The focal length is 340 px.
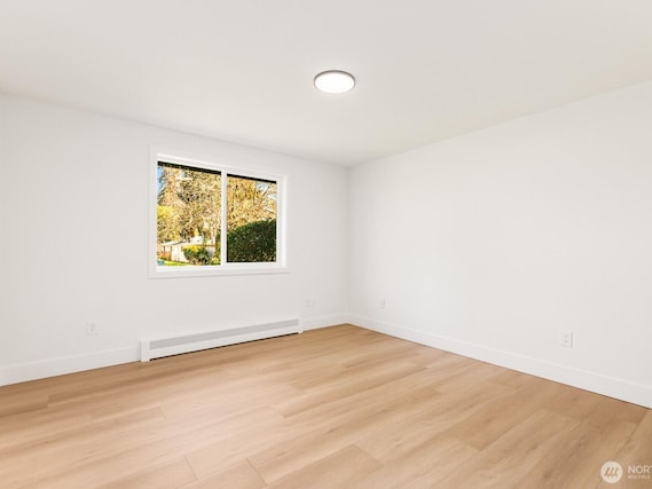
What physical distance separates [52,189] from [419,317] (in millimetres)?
3832

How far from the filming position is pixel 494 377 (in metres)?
2.93

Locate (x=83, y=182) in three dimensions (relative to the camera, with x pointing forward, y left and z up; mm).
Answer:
(3181, 2169, 555)

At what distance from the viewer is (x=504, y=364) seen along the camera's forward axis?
3.18 meters

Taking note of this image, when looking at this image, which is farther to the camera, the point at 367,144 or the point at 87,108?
the point at 367,144

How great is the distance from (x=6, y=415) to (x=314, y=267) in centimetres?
318

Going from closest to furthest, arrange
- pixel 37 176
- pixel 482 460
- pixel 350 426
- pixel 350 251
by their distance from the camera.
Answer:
pixel 482 460, pixel 350 426, pixel 37 176, pixel 350 251

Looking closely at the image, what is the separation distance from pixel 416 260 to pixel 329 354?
1504mm

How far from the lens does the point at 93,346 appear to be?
321cm

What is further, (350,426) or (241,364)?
(241,364)

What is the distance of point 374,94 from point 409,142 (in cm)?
133

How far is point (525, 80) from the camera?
7.97 feet

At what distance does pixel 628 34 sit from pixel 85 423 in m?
3.99

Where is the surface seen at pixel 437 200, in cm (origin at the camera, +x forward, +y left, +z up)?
(387, -127, 50)

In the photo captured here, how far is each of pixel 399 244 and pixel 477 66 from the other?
2363 millimetres

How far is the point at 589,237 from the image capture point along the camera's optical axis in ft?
8.73

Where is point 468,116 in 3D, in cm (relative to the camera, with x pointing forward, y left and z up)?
(310, -131, 118)

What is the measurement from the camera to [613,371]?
8.27ft

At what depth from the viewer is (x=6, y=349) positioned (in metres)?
2.87

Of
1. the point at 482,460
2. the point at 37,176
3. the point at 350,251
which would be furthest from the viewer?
the point at 350,251

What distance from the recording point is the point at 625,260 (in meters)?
2.48

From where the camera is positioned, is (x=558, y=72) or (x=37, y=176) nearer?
(x=558, y=72)

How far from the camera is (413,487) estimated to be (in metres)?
1.60
